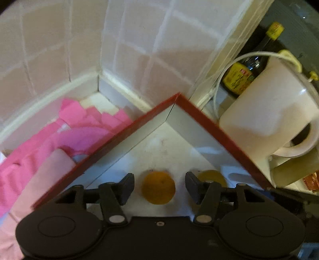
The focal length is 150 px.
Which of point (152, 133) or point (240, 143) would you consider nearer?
point (152, 133)

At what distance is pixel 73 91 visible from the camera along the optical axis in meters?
0.236

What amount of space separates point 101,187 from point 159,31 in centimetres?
19.1

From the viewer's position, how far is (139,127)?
0.173 meters

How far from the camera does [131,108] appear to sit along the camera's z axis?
0.863ft

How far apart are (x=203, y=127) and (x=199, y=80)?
6.5cm

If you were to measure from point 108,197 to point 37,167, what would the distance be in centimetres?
15.9

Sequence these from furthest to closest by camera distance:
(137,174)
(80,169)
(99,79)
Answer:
(99,79)
(137,174)
(80,169)

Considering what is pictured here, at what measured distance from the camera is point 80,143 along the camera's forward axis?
187 mm

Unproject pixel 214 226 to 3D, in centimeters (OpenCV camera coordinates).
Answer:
(2.5, 3.8, 5.5)

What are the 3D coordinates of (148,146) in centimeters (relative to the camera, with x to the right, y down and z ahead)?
(-1.7, 1.0, 21.7)

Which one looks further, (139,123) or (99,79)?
(99,79)

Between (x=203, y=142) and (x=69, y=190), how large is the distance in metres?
0.188

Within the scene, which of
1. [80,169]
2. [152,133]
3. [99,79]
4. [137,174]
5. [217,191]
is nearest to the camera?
[217,191]

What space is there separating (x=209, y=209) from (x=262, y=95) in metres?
0.252

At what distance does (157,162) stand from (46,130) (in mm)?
194

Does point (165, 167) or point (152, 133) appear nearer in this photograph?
point (165, 167)

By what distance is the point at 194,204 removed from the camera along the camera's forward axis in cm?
19.2

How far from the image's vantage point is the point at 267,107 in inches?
8.41

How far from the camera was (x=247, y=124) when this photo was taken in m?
0.260

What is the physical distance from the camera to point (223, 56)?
6.84 inches

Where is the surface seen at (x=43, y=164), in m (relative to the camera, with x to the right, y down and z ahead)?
(-0.159, 0.033, 0.154)

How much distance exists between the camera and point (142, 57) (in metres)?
0.201
